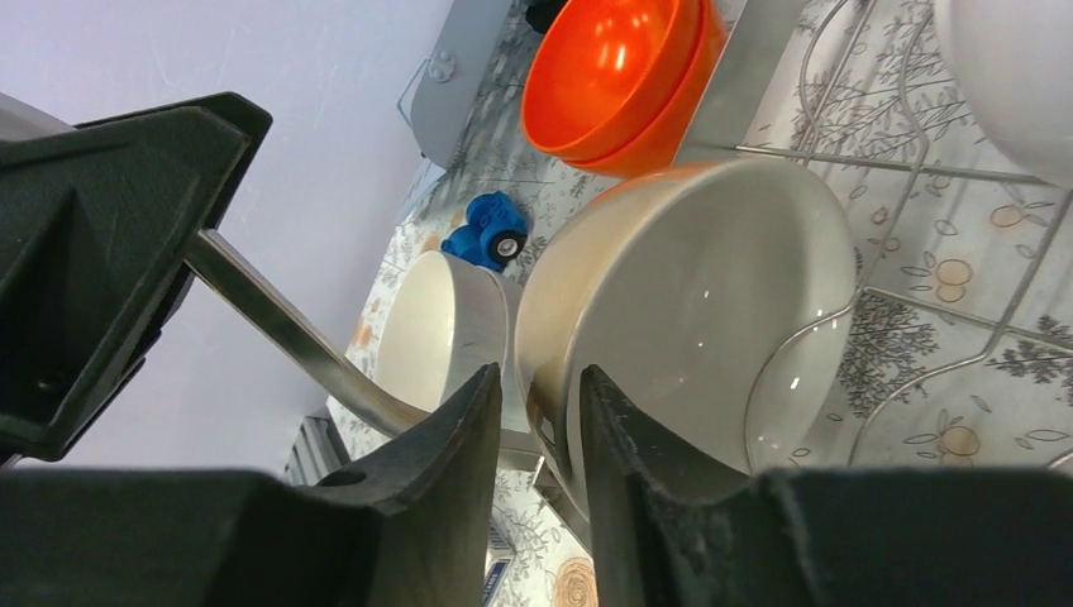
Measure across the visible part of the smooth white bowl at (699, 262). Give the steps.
True size ≈ 10.8 cm
Opposite edges: (517, 371), (853, 282)
Size in pixels = √((853 - 517)² + (371 - 282)²) = 348 px
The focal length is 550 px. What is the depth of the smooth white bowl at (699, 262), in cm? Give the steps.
Distance = focal length × true size / size in pixels = 550 × 10.8 / 348 = 17.1 cm
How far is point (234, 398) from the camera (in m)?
0.657
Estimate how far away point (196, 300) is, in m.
0.604
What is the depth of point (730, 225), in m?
0.162
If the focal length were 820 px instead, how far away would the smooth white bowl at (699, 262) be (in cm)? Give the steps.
Distance = focal length × true size / size in pixels = 820 × 10.8 / 348 = 25.4 cm
